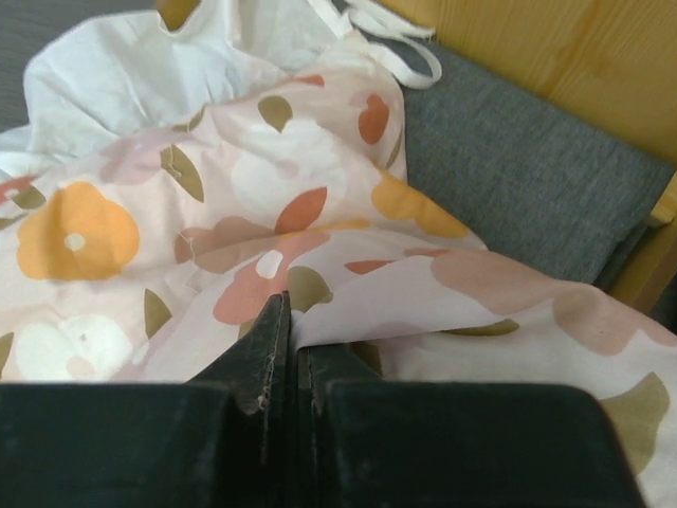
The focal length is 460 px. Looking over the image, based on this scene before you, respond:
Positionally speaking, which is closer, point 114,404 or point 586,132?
point 114,404

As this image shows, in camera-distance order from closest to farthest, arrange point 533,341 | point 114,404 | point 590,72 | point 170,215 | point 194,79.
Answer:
point 114,404, point 533,341, point 170,215, point 590,72, point 194,79

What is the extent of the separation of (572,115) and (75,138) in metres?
0.32

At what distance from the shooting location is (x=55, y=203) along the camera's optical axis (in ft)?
0.72

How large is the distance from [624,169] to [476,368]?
20.9 cm

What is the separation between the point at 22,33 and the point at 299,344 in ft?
1.73

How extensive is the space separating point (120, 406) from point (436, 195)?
0.28 m

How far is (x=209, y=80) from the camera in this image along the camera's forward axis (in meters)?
0.31

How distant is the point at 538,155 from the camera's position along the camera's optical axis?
0.947 ft

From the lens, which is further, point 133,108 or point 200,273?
point 133,108

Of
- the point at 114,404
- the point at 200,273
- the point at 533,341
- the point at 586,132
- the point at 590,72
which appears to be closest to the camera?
the point at 114,404

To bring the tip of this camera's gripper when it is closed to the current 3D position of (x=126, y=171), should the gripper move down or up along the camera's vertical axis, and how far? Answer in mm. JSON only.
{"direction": "up", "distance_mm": 60}

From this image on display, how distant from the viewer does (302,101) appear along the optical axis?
24.8 centimetres

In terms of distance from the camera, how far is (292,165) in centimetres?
23.0

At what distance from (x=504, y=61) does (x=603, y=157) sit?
0.274ft

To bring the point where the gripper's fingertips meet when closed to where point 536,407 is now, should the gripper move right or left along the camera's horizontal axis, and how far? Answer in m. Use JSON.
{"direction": "right", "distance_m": 0.029}

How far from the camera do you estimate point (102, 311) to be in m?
0.20

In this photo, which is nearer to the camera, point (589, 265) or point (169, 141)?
point (169, 141)

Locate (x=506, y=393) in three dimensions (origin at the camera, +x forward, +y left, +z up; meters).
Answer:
(0.035, -0.013, -0.010)

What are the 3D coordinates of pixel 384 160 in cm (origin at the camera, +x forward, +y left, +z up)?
(26.6, -2.6, 5.4)

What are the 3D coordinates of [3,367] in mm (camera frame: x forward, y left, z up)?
(201, 157, -53)

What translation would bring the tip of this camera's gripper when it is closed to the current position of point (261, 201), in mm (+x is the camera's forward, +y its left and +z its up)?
(81, 24, 44)

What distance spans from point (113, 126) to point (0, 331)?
157mm

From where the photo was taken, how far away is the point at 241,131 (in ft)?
0.78

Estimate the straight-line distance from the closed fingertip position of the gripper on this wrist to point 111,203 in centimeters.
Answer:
13.1

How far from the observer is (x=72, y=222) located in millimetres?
220

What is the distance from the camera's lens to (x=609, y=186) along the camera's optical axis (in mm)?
280
